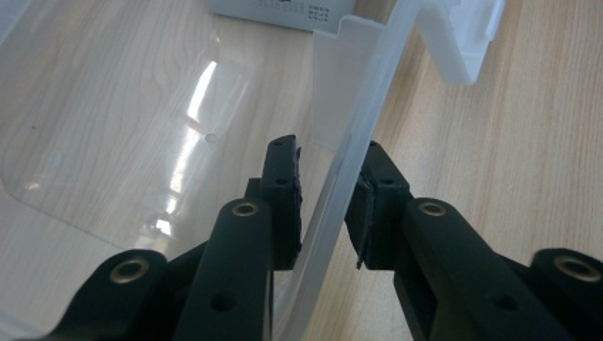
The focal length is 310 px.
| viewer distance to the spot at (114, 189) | 16.7 centimeters |
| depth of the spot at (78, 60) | 18.6 centimeters |
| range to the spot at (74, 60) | 18.6 centimeters |
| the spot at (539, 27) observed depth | 18.6 centimeters |
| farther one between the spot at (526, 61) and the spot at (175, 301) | the spot at (526, 61) |
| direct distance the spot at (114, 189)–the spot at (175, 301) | 12.9 centimeters |
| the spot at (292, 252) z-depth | 8.6 centimeters |
